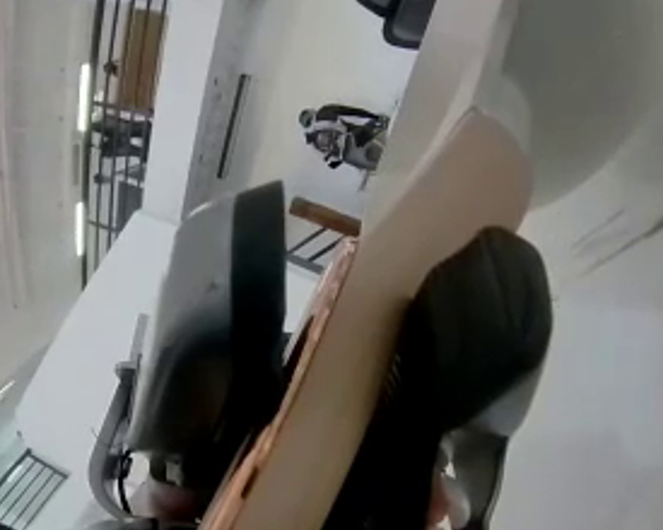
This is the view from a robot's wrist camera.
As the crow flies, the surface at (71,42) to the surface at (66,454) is 630 cm.
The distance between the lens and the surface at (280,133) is 416 cm.
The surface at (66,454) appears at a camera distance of 315 cm.
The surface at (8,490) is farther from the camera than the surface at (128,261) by 74 cm.
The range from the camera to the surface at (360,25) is 375 cm.
